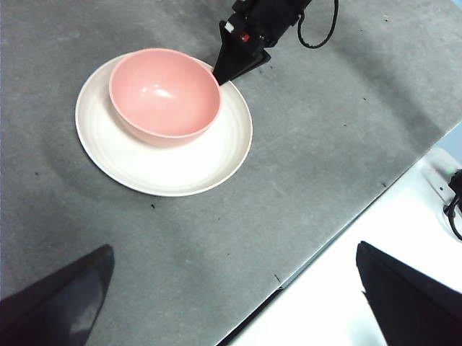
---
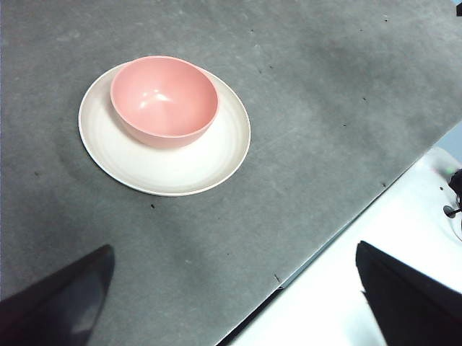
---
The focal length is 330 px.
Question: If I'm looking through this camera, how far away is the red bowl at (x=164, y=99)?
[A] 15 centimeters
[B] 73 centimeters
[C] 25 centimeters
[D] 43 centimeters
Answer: [D] 43 centimeters

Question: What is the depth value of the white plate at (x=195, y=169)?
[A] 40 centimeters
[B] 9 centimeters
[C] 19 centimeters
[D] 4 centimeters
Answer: [A] 40 centimeters

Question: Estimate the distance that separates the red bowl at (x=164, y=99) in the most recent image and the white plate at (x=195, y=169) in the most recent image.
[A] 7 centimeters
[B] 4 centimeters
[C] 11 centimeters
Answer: [C] 11 centimeters

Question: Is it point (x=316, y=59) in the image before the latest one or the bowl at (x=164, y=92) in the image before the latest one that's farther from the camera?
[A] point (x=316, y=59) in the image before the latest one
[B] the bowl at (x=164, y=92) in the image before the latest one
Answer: [A] point (x=316, y=59) in the image before the latest one

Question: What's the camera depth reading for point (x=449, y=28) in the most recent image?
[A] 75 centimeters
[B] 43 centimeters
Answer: [A] 75 centimeters

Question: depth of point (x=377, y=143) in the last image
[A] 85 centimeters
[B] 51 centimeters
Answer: [B] 51 centimeters

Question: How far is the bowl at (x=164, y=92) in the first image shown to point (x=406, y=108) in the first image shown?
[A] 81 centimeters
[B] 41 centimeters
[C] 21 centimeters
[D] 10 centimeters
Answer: [B] 41 centimeters

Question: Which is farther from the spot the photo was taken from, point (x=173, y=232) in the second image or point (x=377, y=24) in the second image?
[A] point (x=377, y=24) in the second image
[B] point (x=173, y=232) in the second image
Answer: [A] point (x=377, y=24) in the second image

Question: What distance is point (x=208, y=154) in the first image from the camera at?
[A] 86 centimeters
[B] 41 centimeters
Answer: [B] 41 centimeters

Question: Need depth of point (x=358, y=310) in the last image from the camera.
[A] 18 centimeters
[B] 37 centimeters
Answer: [B] 37 centimeters

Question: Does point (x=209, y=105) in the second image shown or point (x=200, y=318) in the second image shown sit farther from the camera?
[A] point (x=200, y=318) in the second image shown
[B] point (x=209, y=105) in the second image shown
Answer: [B] point (x=209, y=105) in the second image shown

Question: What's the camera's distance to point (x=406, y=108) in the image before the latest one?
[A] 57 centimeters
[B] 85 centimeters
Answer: [A] 57 centimeters

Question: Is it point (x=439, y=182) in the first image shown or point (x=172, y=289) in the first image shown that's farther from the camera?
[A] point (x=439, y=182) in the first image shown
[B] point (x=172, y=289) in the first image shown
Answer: [A] point (x=439, y=182) in the first image shown

